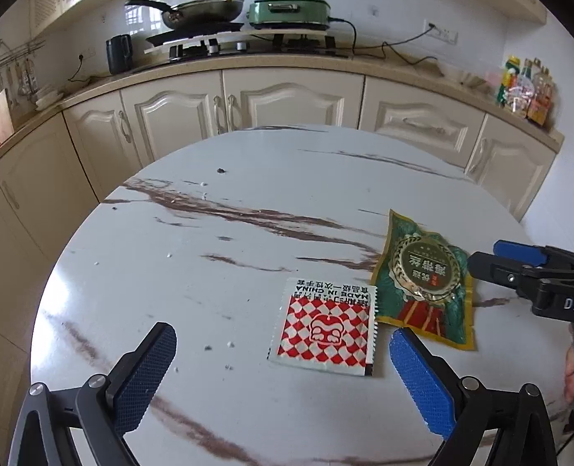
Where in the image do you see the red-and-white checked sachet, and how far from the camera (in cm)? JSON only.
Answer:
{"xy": [325, 330], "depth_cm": 16.3}

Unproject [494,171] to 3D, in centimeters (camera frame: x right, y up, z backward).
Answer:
(74.4, 24.3, -71.6)

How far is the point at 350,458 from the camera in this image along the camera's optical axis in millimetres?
103

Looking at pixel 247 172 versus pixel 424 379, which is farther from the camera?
pixel 247 172

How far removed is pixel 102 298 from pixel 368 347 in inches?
8.14

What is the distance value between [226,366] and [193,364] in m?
0.021

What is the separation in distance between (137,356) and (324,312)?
0.413ft

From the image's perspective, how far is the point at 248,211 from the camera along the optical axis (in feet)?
0.819

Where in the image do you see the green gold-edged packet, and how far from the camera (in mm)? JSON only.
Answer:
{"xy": [426, 283], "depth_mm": 183}

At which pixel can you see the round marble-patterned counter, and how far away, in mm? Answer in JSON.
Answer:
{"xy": [240, 221], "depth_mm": 239}

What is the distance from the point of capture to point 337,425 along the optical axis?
11.9 centimetres

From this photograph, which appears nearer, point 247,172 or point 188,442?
point 188,442

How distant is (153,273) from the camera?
19.4 cm

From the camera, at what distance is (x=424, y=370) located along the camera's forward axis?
0.074 metres

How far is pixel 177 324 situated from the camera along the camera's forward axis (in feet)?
0.537

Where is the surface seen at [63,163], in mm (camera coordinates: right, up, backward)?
(-1016, 351, -857)

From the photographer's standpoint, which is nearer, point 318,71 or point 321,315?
point 321,315

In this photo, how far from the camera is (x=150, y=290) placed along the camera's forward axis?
182 mm

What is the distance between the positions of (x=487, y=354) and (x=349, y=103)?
2.352ft

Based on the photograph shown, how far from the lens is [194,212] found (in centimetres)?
24.8
